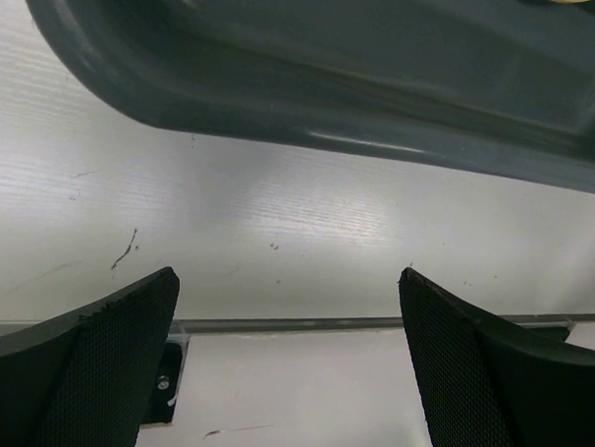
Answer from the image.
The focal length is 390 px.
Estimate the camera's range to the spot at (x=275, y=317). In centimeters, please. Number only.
39.1
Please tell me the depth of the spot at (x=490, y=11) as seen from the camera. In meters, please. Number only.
0.313
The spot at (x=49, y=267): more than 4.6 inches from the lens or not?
Yes.
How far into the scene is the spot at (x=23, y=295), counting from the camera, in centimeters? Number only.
29.2
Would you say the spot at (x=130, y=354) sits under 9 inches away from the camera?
Yes.
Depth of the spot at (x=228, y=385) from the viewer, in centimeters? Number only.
40.6
